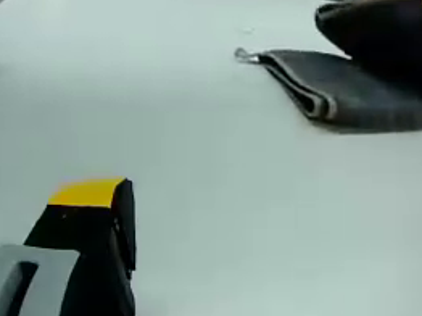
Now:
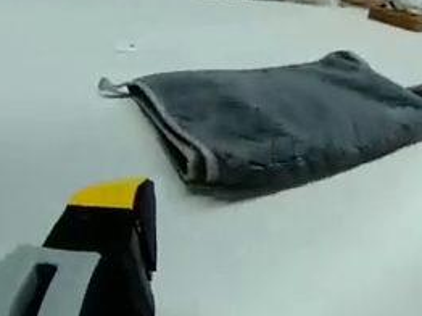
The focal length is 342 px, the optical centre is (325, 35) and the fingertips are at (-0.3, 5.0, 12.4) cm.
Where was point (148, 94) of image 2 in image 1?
[278, 61]
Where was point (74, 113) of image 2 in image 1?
[210, 74]
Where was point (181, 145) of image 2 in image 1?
[308, 94]
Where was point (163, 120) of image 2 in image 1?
[292, 79]
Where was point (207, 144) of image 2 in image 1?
[330, 94]
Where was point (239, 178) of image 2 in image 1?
[351, 118]
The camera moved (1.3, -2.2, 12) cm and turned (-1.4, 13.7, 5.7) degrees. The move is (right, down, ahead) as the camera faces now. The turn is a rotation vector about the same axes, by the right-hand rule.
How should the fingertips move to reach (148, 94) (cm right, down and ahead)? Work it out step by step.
Match in image 1: (278, 61)
Lens distortion: too large to triangulate
Depth ≈ 29.2 cm
Right of the camera ≈ -16.8 cm
Down from the camera ≈ 5.6 cm
From the fingertips = (right, down, depth) - fingertips = (-16.8, 5.6, 29.2) - (-0.3, 5.0, 12.4) = (-16.5, 0.6, 16.8) cm
Would closing now pinch that exact spot? no
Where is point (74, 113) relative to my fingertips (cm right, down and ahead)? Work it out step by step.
Match in image 1: (210, 74)
Lens distortion: too large to triangulate
Depth ≈ 25.0 cm
Right of the camera ≈ -23.4 cm
Down from the camera ≈ 7.3 cm
From the fingertips = (right, down, depth) - fingertips = (-23.4, 7.3, 25.0) - (-0.3, 5.0, 12.4) = (-23.1, 2.3, 12.6) cm
Would closing now pinch that exact spot? no
